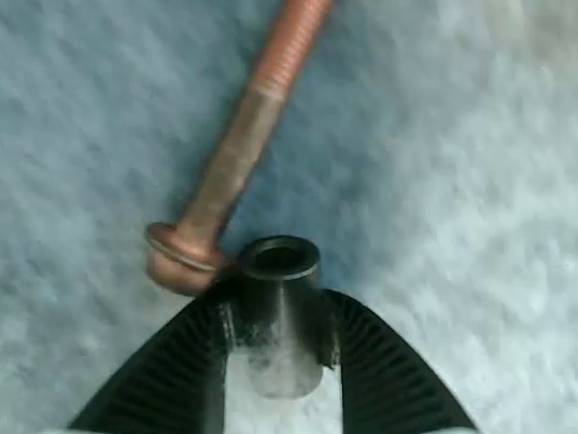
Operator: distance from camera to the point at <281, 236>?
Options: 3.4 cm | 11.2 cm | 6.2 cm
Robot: 11.2 cm
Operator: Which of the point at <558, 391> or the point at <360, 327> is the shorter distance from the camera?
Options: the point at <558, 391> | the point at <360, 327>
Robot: the point at <360, 327>
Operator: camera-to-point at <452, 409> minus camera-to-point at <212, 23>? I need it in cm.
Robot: -2.2 cm.
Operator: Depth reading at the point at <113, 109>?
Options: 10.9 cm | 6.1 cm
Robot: 10.9 cm
